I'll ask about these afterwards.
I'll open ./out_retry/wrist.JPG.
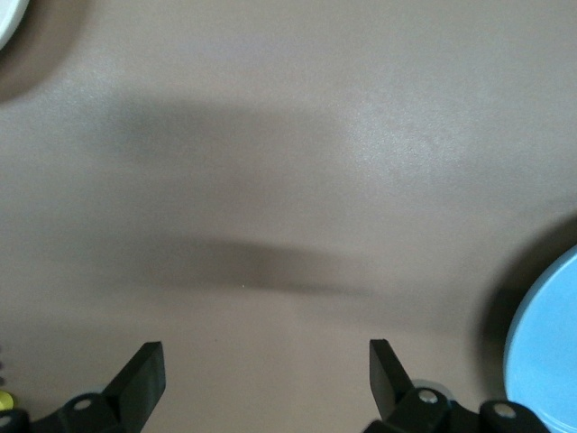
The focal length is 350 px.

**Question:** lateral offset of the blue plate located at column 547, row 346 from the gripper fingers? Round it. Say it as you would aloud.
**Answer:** right by nineteen centimetres

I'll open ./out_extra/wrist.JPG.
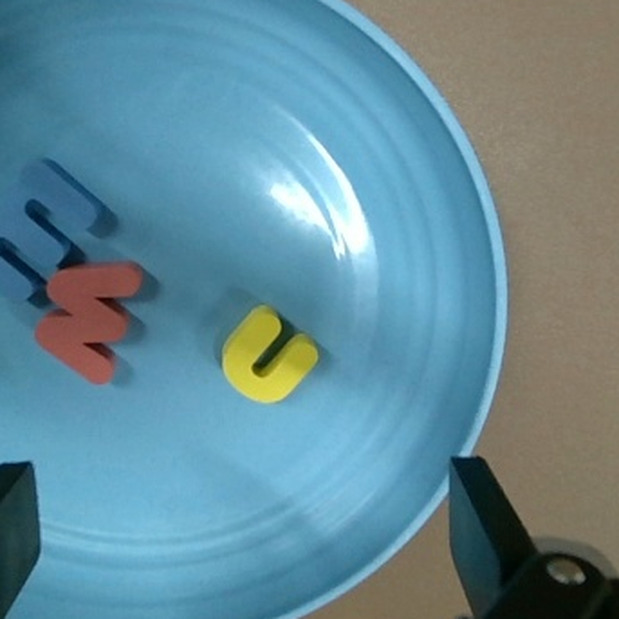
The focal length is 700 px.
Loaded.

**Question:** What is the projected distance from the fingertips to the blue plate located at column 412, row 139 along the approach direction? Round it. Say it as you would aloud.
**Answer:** three centimetres

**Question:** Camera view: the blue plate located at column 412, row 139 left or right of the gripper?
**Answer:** right

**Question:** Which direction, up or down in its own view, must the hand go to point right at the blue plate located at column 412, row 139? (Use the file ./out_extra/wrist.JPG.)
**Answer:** up

